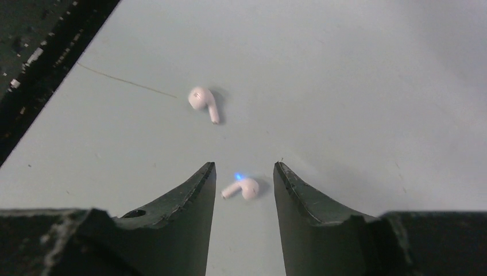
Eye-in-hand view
* **fingertip-to-white earbud at pixel x=200, y=98 distance:** 7.7 centimeters.
